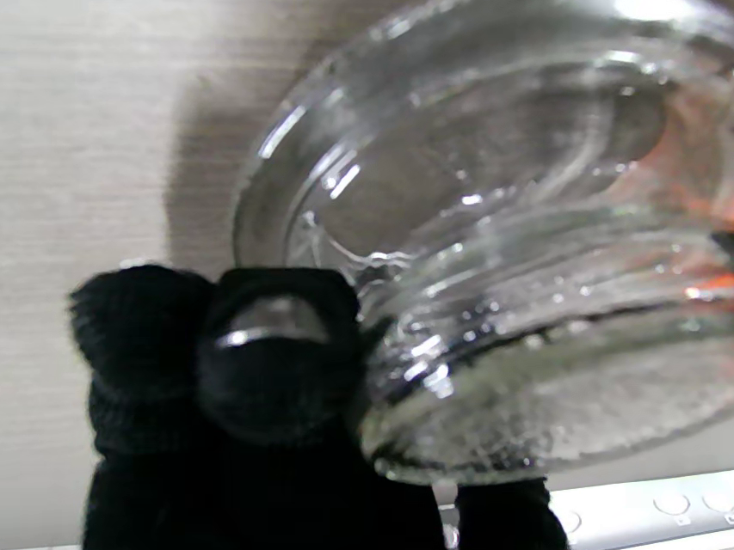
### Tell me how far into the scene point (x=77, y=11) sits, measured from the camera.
2.3 inches

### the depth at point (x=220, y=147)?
3.1 inches

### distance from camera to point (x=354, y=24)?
2.5 inches

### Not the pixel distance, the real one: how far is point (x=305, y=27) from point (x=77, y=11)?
1.2 inches

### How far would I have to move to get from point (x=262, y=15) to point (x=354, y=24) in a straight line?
0.5 inches

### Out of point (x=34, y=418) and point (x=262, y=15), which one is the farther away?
point (x=34, y=418)

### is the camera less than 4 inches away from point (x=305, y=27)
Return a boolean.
true

